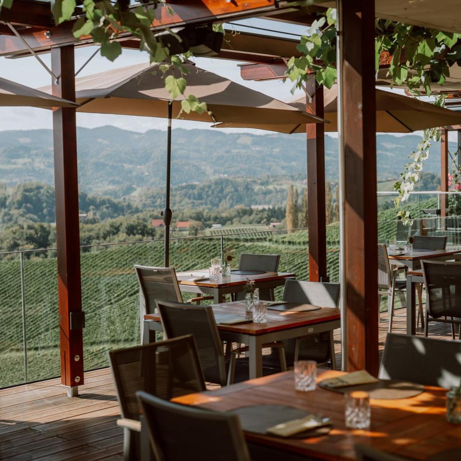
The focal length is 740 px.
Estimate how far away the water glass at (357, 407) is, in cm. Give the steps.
Edge pixels: (357, 391), (357, 429)
Real size ≈ 13.4 cm
Size in the image = 429 - 391 = 38 px
Distance from the camera = focal length * real size / size in the image = 740 * 13.4 / 38 = 260.9 cm
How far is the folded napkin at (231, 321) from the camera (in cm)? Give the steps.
Edge pixels: (216, 321), (252, 321)
Real size ≈ 22.4 cm
Size in the image = 252 - 216 = 36 px
Distance from the camera = focal length * real size / size in the image = 740 * 22.4 / 36 = 460.4 cm
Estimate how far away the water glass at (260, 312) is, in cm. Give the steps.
Edge pixels: (259, 300), (259, 323)
Real size ≈ 14.3 cm
Size in the image = 323 - 300 = 23 px
Distance from the camera = focal length * real size / size in the image = 740 * 14.3 / 23 = 460.1 cm
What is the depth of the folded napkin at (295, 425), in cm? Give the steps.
Edge pixels: (266, 433), (330, 420)
Real size ≈ 22.2 cm
Size in the image = sqrt((330 - 266)^2 + (433 - 420)^2) = 65 px
Distance from the camera = focal length * real size / size in the image = 740 * 22.2 / 65 = 252.7 cm
